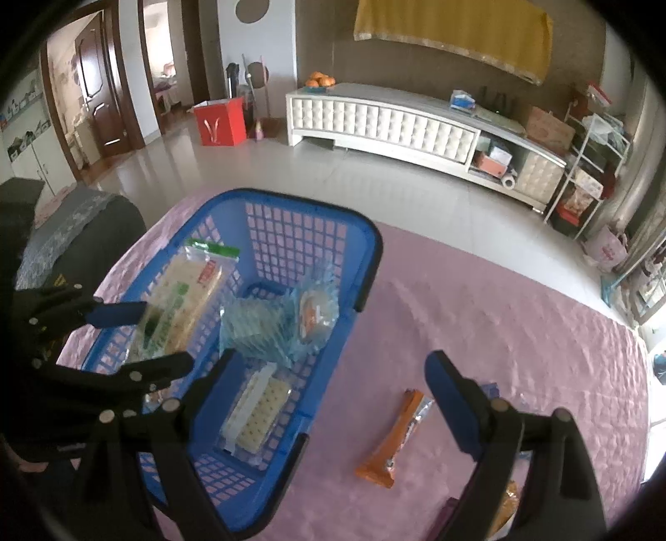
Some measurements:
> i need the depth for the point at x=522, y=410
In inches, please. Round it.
~9 in
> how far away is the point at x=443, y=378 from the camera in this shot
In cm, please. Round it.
~9 cm
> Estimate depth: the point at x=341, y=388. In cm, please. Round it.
~25 cm
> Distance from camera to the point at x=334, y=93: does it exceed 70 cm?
yes
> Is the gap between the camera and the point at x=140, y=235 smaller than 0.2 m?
no
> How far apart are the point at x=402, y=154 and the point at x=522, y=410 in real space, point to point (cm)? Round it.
~143 cm
